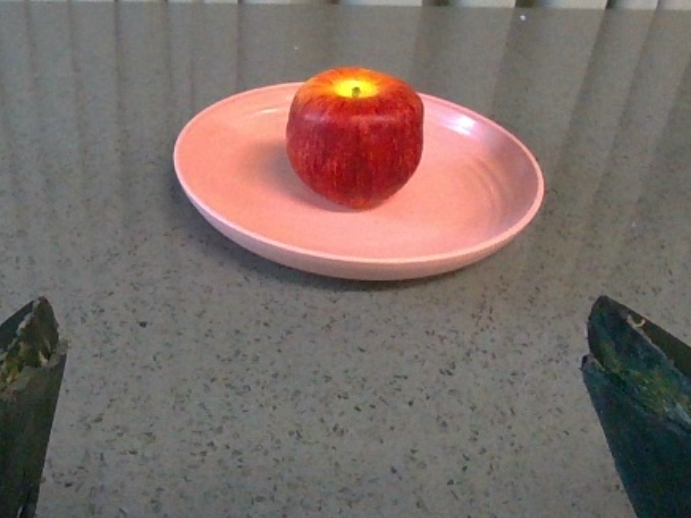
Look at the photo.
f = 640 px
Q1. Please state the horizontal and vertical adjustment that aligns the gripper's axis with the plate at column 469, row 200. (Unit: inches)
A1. To line the gripper up with the plate at column 469, row 200 in its own frame, it should move 4.3 inches right and 4.5 inches down.

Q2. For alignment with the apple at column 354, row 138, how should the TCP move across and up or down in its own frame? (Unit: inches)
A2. Move the gripper 1.5 inches right and 2.7 inches down.

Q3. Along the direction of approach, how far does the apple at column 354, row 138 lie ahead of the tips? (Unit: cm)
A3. About 19.4 centimetres, forward only.

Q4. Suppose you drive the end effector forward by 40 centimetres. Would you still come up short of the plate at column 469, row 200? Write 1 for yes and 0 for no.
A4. 0

